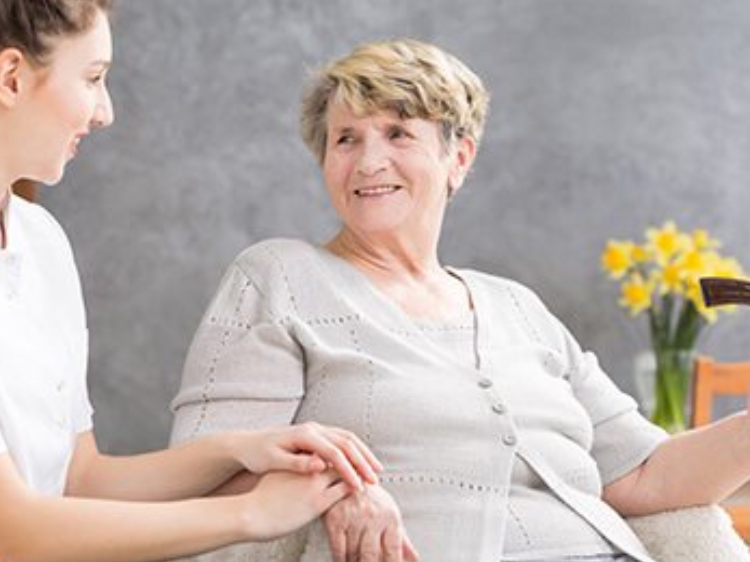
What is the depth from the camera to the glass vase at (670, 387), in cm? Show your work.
Opposite edges: (674, 350), (671, 434)
Actual size across the line of sight ~ 21.0 cm
Size in the image = sqrt((674 - 671)**2 + (434 - 350)**2) = 84 px
Focal length ~ 1250 px
Distance = focal length * actual size / size in the image = 1250 * 21.0 / 84 = 312.5 cm
